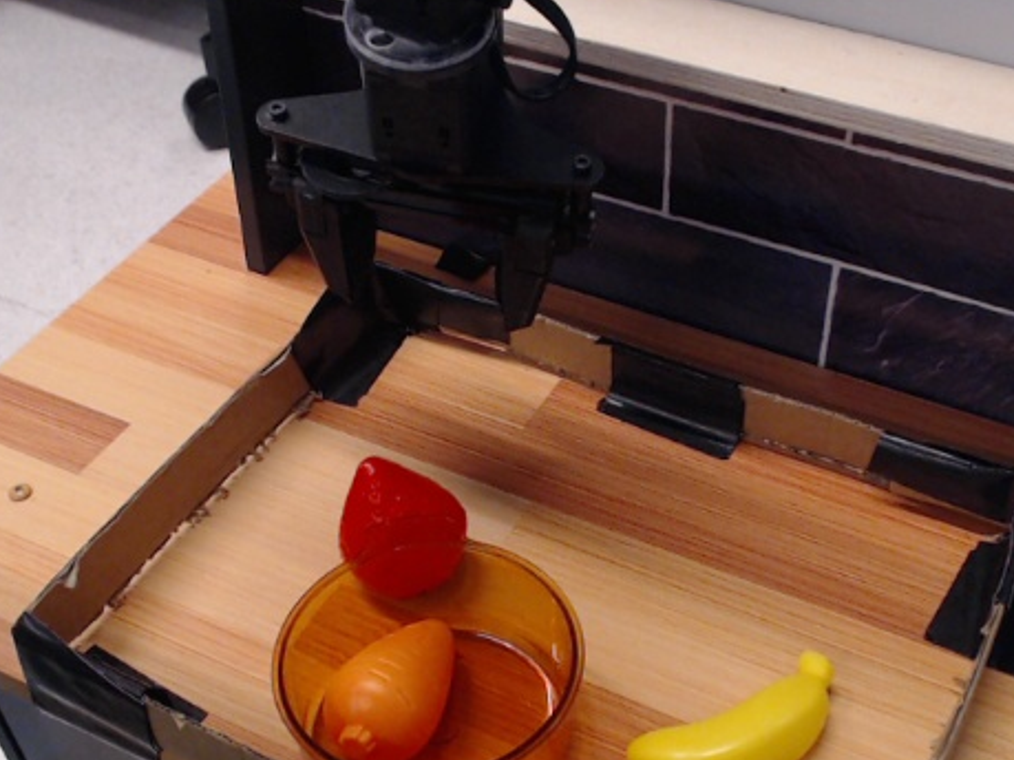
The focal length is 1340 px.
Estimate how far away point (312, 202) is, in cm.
40.6
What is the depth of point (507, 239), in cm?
40.0
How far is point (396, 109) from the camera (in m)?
0.370
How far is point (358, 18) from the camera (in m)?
0.351
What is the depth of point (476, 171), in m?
0.389
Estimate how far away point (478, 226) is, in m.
0.412
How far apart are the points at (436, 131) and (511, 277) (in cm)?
5.6
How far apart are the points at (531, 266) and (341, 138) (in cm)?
6.7
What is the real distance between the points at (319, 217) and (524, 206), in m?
0.063
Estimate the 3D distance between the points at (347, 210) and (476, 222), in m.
0.044
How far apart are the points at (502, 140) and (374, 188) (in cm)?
4.3
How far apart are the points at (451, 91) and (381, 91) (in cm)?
2.1
